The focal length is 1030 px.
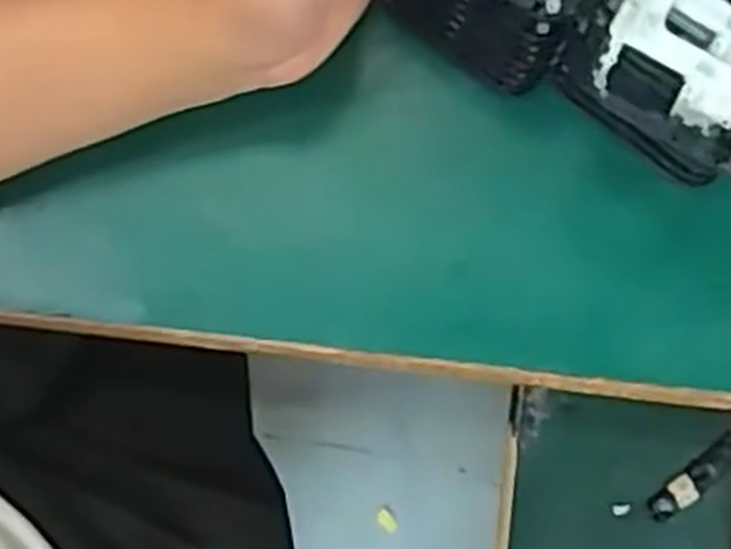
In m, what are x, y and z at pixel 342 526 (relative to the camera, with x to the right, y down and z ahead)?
(-0.025, 0.266, 1.117)

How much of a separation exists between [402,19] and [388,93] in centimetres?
3.0

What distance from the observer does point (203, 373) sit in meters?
0.576

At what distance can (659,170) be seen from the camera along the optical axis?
397mm

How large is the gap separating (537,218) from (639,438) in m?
0.176

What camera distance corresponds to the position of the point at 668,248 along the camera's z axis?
39.4 centimetres

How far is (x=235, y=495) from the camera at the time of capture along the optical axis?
0.558 m

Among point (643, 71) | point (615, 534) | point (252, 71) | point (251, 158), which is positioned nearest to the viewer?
point (643, 71)

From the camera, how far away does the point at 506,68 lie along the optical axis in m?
0.392

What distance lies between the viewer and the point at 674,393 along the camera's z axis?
386 mm

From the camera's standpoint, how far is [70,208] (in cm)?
40.0

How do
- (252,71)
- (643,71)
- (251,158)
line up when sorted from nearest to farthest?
(643,71)
(252,71)
(251,158)

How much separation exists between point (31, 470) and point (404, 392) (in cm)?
64.2

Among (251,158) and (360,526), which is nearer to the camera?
(251,158)

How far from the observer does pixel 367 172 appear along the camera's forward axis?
0.407m

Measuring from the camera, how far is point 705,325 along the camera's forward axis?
386mm

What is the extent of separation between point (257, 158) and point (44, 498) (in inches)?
9.11

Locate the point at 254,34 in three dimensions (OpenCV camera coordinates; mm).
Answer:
(-38, -82, 348)

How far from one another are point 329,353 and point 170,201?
87 mm

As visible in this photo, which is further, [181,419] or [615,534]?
[181,419]

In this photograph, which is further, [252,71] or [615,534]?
[615,534]

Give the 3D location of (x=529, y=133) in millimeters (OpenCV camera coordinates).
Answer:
(64, -55, 401)

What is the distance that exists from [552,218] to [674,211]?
0.046 meters
